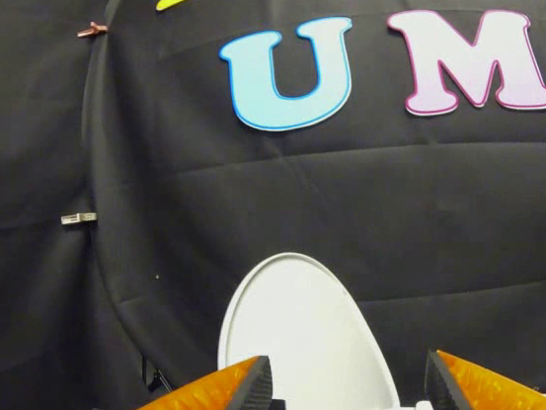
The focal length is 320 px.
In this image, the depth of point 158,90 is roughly 33.5 in.
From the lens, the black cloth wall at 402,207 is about 26.7 in away.
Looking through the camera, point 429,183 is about 25.7 in away.
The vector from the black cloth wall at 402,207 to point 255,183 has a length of 13.8 in.
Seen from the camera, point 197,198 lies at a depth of 32.8 in.
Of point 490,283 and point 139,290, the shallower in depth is point 490,283.
